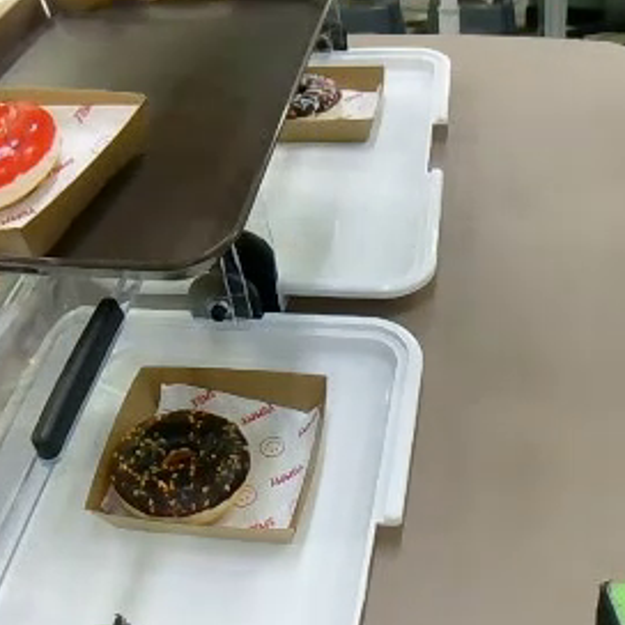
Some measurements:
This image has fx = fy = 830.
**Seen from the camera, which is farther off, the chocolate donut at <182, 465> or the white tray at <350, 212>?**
white tray

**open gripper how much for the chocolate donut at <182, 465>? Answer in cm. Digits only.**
9.0

